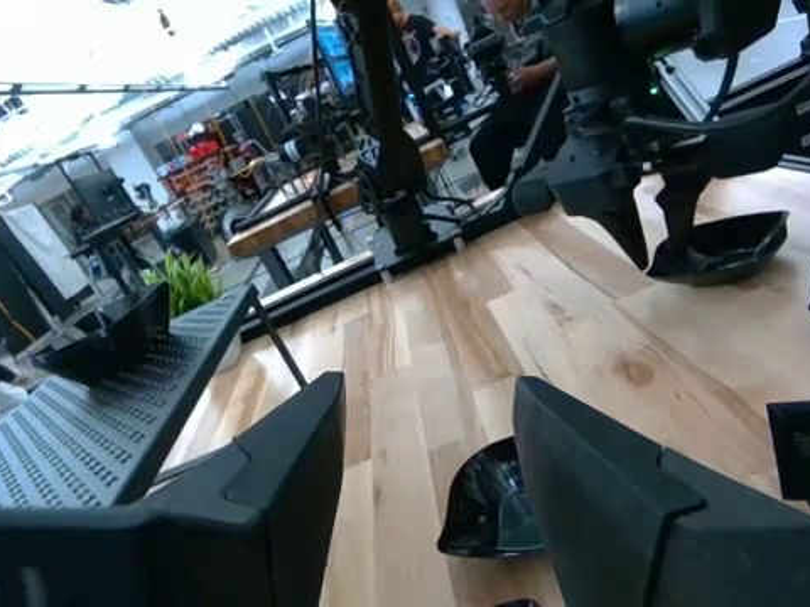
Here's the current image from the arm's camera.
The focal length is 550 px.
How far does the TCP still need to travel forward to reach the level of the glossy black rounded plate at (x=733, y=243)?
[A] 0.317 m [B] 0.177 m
[A] 0.317 m
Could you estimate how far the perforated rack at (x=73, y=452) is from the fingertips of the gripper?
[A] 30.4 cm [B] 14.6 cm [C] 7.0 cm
[A] 30.4 cm
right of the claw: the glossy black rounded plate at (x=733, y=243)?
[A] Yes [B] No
[A] Yes
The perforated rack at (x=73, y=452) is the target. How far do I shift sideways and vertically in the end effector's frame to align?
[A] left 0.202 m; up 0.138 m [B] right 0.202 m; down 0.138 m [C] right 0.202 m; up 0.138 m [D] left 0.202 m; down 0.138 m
[D] left 0.202 m; down 0.138 m
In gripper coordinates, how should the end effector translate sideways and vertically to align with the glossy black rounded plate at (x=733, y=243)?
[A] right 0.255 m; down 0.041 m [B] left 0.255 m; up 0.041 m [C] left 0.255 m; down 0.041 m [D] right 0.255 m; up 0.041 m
[A] right 0.255 m; down 0.041 m
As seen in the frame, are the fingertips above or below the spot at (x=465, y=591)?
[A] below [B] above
[B] above
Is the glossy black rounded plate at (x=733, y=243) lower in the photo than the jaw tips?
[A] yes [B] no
[B] no
